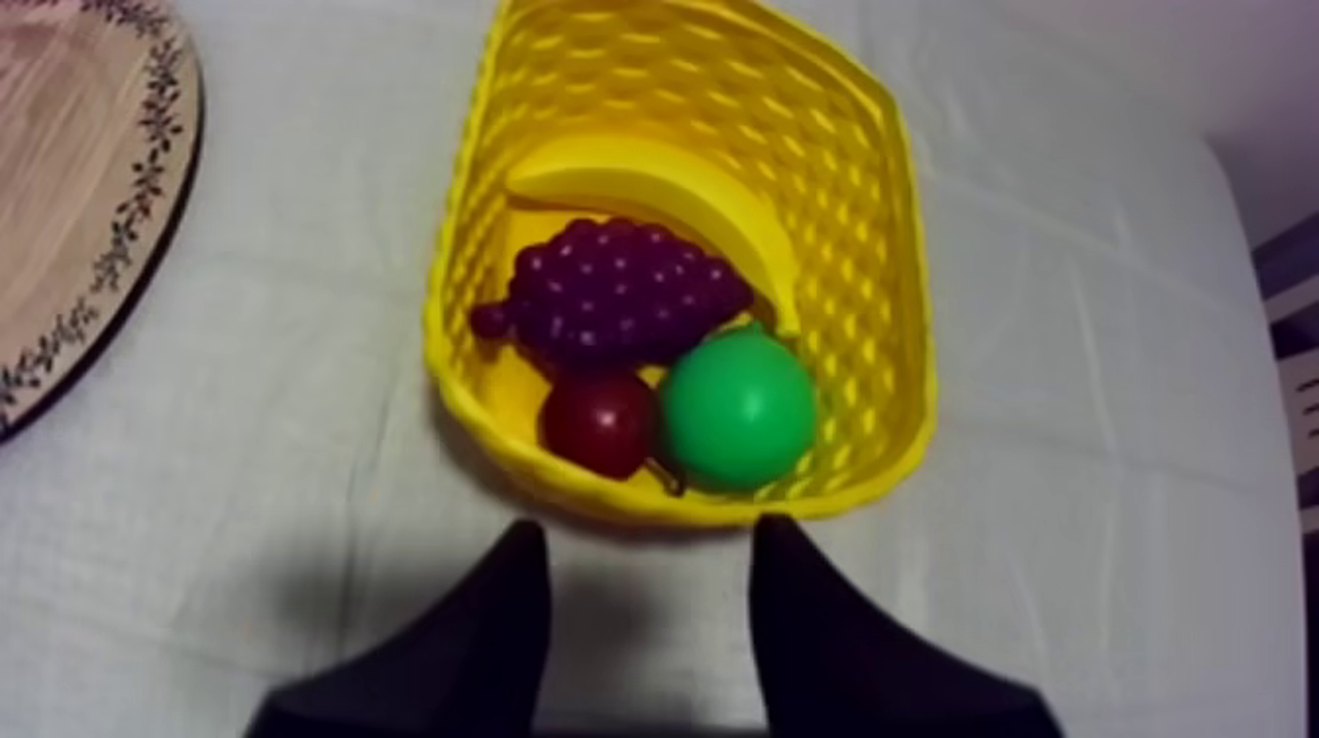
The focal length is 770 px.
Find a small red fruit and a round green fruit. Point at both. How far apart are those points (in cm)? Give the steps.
Small red fruit: at (599, 421), depth ≈ 29.1 cm
Round green fruit: at (738, 407), depth ≈ 29.4 cm
Difference in the image plane ≈ 5.4 cm
Depth difference = 29.4 − 29.1 = 0.3 cm
Straight-line distance = √(difference in the image plane² + depth difference²) = √(5.4² + 0.3²) = 5.4 cm
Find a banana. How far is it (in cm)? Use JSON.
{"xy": [670, 195], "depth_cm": 36.1}
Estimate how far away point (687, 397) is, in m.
0.299
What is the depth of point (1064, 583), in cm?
38.6
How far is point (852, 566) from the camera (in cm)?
34.7
